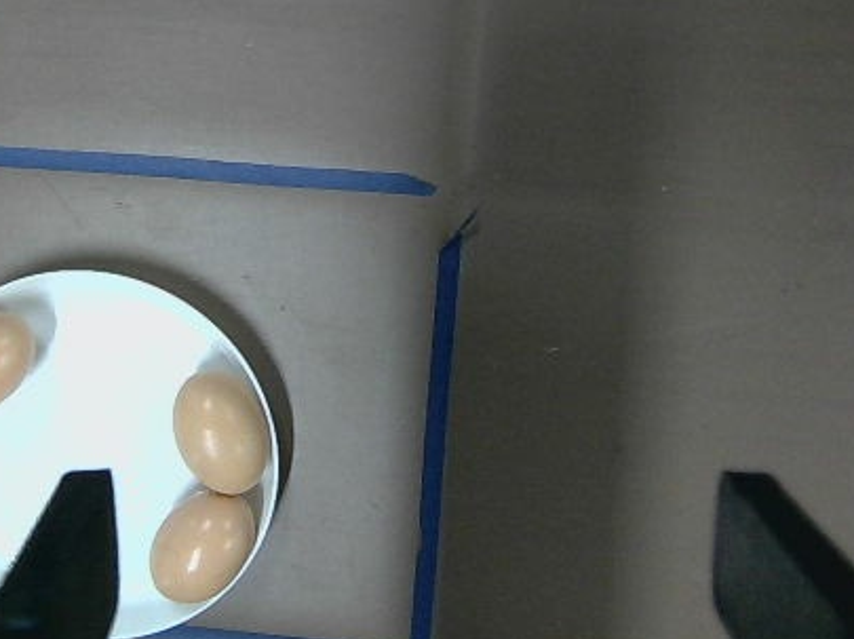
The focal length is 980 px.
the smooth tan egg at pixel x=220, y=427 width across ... 0.042 m.
